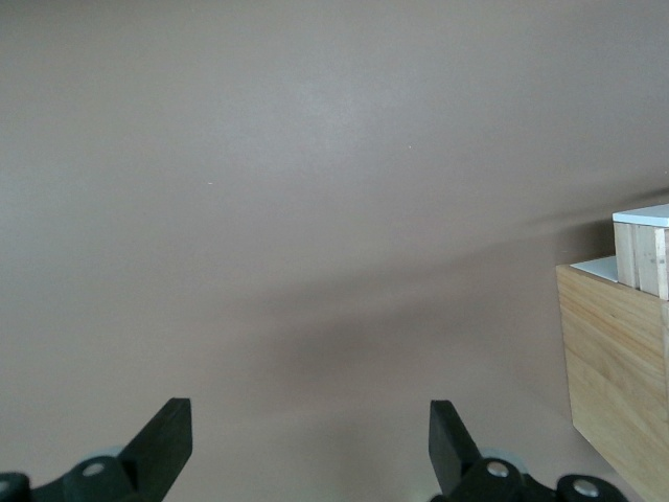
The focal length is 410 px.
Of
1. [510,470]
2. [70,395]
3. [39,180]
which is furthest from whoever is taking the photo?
[70,395]

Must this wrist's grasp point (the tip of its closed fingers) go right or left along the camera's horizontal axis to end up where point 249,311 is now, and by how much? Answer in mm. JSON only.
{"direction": "left", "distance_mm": 119}

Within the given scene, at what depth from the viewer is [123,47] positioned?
1.717ft

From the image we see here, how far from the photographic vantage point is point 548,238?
56.9cm

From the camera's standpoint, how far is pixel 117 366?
2.006 feet

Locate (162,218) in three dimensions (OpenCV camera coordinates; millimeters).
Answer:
(-246, -53, 567)

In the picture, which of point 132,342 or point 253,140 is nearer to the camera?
point 253,140

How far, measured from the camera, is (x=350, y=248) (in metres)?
0.573

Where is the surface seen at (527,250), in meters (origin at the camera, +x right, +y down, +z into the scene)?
(0.269, -0.007, 0.572)

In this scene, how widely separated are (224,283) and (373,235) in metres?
0.226

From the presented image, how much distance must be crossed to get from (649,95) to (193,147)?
61.2 cm

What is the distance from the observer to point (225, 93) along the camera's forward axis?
53.4 centimetres

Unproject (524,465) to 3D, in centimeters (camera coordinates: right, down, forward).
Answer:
(29.6, 33.4, 63.7)

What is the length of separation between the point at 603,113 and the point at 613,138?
3.6 cm

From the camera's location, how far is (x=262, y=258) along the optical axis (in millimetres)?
577

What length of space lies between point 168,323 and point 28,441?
0.308 meters

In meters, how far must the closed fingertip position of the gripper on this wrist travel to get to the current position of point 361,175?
0.427

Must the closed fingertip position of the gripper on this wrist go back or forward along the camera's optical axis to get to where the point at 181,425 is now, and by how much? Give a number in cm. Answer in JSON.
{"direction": "back", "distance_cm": 2.2}

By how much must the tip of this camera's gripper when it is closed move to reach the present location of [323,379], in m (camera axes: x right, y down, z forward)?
(-0.011, 0.124, 0.447)

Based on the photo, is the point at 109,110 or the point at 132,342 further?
the point at 132,342

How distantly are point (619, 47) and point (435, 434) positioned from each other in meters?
0.602

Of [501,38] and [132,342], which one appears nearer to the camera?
[501,38]

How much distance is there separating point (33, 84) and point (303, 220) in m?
0.399

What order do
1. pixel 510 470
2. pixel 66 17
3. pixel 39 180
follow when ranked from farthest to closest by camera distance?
pixel 39 180
pixel 66 17
pixel 510 470

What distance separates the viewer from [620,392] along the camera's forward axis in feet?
1.561

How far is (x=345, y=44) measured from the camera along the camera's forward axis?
521 mm

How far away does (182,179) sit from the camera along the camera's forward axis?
556 mm
